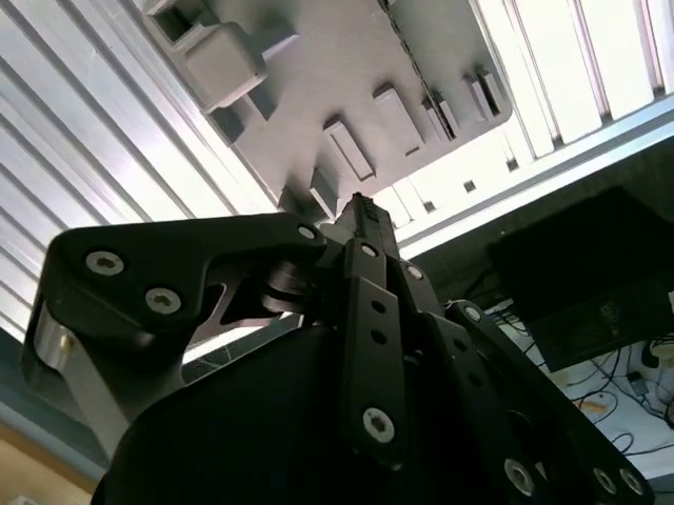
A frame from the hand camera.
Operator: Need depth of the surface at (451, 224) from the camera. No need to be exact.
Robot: 39 centimetres
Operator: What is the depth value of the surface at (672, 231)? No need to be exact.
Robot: 100 centimetres
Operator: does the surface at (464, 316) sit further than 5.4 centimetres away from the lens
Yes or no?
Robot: yes
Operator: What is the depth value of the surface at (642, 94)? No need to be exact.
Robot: 32 centimetres
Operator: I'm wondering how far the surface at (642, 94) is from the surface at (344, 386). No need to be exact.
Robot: 38 centimetres
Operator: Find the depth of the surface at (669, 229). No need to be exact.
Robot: 100 centimetres
